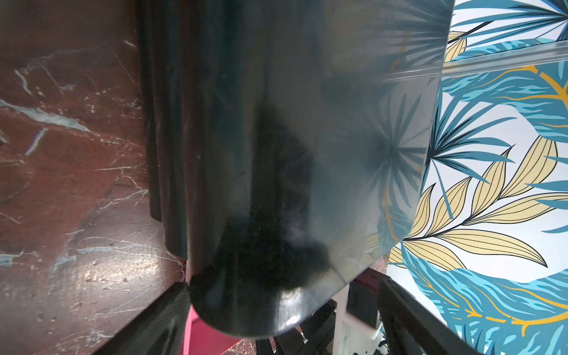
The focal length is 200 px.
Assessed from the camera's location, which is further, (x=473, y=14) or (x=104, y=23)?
(x=473, y=14)

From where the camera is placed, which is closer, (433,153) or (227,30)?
(227,30)

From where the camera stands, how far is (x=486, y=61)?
58.9 cm

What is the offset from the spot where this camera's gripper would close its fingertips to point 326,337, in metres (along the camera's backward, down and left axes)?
(-0.096, 0.095, -0.042)

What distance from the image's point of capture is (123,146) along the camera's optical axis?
0.181 metres

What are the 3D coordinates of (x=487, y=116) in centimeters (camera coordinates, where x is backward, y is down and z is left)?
(-59.4, -16.9, -61.6)

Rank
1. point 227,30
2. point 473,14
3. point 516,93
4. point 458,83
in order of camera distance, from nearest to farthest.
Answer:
point 227,30 < point 473,14 < point 516,93 < point 458,83

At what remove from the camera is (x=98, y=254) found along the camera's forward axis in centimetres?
18.2

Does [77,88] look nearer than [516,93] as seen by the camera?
Yes

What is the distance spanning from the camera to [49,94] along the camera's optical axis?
0.147 metres

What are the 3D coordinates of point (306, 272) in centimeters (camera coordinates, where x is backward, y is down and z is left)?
(-8.6, 3.9, -1.0)

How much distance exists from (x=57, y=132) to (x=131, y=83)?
65 millimetres

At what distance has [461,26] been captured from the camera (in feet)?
1.632

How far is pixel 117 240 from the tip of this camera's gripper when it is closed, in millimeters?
185

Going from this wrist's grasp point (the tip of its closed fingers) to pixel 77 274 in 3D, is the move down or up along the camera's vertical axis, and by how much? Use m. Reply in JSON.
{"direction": "down", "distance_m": 0.030}

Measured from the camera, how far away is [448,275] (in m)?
0.640

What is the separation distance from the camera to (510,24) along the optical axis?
1.539 feet

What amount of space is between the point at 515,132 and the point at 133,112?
87.0 centimetres

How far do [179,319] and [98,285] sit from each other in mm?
167

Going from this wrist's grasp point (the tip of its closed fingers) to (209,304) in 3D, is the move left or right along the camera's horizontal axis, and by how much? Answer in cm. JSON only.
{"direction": "left", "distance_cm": 3.0}

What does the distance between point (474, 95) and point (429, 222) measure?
401 mm

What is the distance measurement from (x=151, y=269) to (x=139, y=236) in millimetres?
40

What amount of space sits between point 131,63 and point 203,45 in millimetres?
157

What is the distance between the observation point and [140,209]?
19.7cm

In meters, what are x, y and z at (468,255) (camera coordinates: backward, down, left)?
(-0.606, 0.226, -0.569)

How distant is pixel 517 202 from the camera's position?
1.766ft

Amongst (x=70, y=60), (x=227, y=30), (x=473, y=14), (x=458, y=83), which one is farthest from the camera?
(x=458, y=83)
